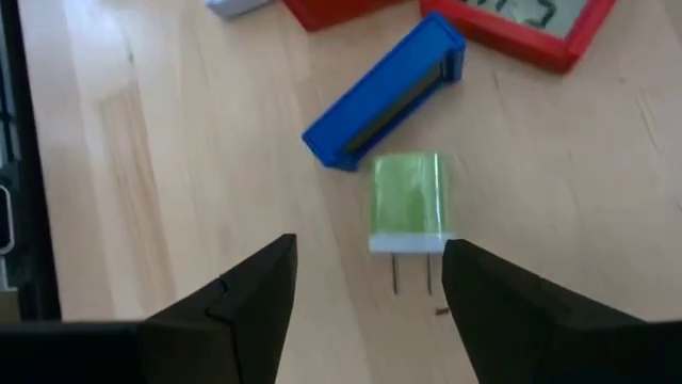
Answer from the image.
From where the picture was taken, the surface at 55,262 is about 21.0 cm away.
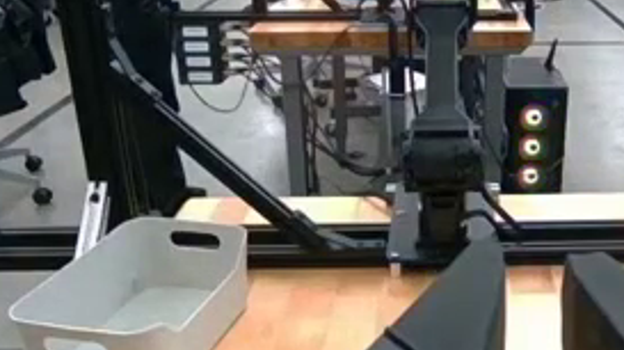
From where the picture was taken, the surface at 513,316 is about 73.4 cm away.
